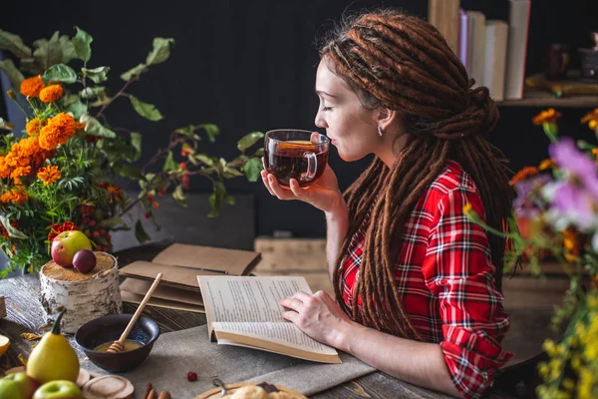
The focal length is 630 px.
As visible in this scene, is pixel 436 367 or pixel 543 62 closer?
pixel 436 367

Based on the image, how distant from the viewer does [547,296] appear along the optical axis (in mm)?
2797

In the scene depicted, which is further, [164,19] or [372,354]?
[164,19]

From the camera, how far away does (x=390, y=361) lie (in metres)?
1.12

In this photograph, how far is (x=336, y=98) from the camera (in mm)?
1353

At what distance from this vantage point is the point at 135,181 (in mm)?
2814

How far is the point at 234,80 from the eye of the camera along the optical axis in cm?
274

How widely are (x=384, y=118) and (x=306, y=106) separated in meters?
1.46

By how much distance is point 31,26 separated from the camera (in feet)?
8.50

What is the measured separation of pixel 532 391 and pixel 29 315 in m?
1.04

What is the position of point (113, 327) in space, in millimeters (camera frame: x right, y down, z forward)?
(-352, 242, 1187)

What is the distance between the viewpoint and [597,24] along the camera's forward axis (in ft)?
8.64

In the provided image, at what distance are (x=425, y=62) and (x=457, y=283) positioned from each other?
44cm

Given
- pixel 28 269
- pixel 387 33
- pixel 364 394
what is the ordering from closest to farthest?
pixel 364 394 → pixel 387 33 → pixel 28 269

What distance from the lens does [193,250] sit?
5.52 ft

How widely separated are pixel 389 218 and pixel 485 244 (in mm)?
205

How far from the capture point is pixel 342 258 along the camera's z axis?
1.46 m

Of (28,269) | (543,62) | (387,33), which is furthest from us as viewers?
(543,62)

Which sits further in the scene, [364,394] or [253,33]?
[253,33]

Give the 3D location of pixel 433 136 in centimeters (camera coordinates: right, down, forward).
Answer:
(28, -13, 132)

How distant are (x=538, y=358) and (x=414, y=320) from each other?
0.25 metres

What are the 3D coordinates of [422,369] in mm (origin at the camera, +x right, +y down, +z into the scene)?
(214, 296, 1092)

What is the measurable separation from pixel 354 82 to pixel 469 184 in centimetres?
32
